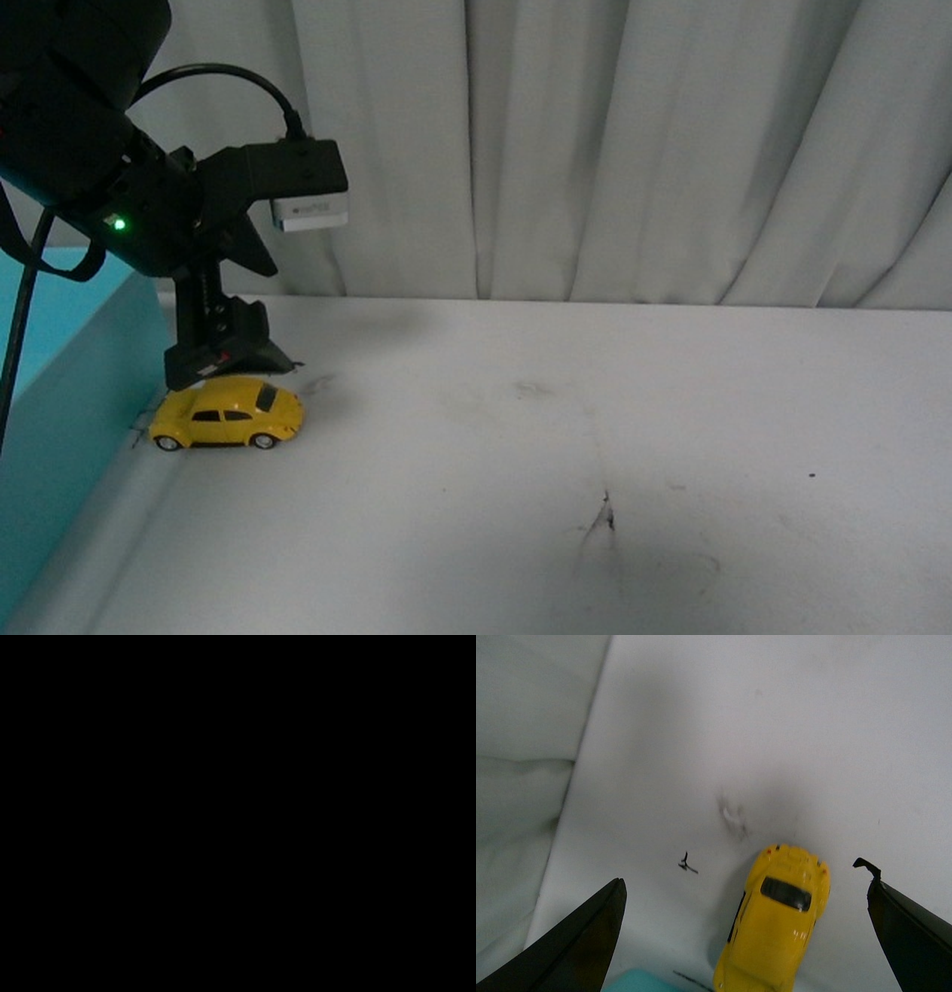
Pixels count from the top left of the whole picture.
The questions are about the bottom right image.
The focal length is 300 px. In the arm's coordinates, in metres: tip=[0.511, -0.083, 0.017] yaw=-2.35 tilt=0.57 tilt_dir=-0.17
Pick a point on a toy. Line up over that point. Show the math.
Toy: pixel (775, 919)
Where the gripper would land: (771, 847)
Gap right in the picture ≈ 0.007 m
Gap up in the picture ≈ -0.034 m
Picture right, in the arm's axes = (cos(yaw), sin(yaw)) = (cos(-2.35), sin(-2.35)) = (-0.703, -0.711)
Picture up, in the arm's axes = (-sin(yaw), cos(yaw)) = (0.711, -0.703)
Move = gap right · picture right + gap up · picture up = 0.007 · (-0.703, -0.711) + (-0.034) · (0.711, -0.703) = (-0.029, 0.019) m
Goal = tip + move = (0.511, -0.083) + (-0.029, 0.019) = (0.482, -0.064) m
Distance to move = √((-0.029)² + 0.019²) = 0.035 m
Lined up already (within 0.02 m)? 0.035 ≥ 0.02, so no
